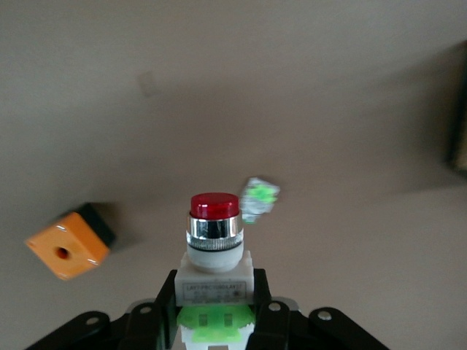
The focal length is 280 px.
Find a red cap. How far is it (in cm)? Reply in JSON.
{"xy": [214, 205], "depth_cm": 13.7}
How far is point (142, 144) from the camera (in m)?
0.388
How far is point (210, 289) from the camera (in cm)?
13.5
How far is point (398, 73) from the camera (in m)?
0.336
